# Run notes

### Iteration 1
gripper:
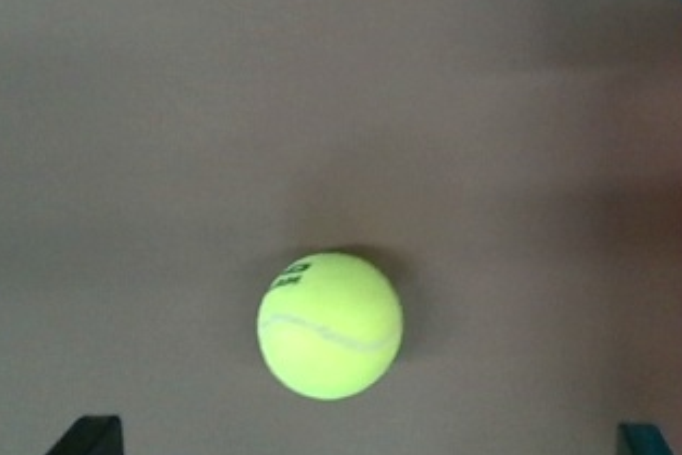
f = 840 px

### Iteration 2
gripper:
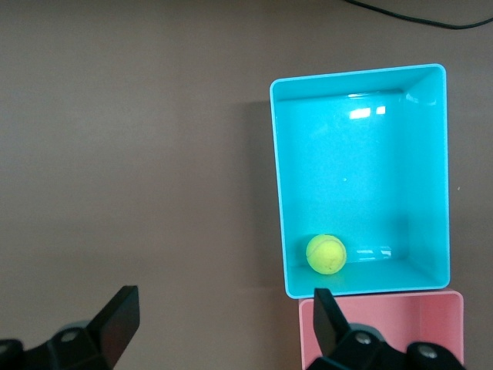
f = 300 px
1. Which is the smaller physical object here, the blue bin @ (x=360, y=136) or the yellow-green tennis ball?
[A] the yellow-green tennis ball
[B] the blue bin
[A]
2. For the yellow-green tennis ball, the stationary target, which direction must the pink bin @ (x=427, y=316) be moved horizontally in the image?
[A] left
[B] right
[A]
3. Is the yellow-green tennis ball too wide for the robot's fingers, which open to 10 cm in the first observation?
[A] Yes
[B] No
[B]
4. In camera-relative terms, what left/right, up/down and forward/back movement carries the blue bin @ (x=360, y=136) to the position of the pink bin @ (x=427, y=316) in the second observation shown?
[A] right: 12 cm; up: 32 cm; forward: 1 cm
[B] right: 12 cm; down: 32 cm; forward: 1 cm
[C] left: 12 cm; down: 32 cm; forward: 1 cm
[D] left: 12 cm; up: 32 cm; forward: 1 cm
[B]
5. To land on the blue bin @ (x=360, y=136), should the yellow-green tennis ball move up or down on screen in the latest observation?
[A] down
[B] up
[B]
